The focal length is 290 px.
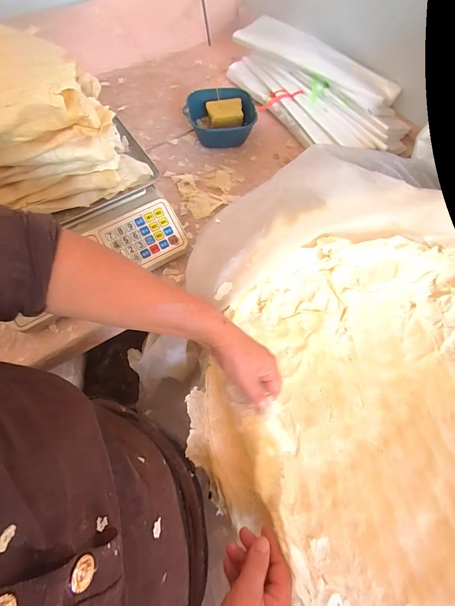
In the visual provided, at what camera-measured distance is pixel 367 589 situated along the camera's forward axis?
1.056 ft

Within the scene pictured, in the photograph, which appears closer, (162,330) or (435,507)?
(162,330)

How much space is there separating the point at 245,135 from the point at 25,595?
72.8 centimetres

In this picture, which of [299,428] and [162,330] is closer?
[162,330]

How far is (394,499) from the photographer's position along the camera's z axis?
0.370 m

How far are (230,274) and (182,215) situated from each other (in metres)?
0.232

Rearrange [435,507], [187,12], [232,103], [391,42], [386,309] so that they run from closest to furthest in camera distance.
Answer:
[435,507] → [386,309] → [232,103] → [187,12] → [391,42]

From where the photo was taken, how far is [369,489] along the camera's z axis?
377mm

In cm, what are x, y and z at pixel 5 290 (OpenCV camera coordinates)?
(-17.2, -1.0, 22.8)

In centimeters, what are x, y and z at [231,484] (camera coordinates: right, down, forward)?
(0.5, 23.7, 38.3)

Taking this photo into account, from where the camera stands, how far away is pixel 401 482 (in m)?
0.380

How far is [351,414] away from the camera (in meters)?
0.423

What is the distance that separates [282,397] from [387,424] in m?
0.156

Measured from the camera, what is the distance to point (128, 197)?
1.640 ft

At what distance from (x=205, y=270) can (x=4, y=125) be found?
0.295 m

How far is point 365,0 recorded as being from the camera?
3.002 ft

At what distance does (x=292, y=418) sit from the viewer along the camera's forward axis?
408mm

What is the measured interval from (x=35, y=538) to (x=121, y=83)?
0.968 m

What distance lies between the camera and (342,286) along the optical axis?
47.2cm

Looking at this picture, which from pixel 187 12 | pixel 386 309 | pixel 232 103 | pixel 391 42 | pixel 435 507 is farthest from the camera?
pixel 391 42

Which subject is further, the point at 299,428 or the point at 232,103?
the point at 232,103

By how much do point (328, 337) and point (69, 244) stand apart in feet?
1.245

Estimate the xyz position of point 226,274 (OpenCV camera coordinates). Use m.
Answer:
(-0.002, -0.043, 0.438)
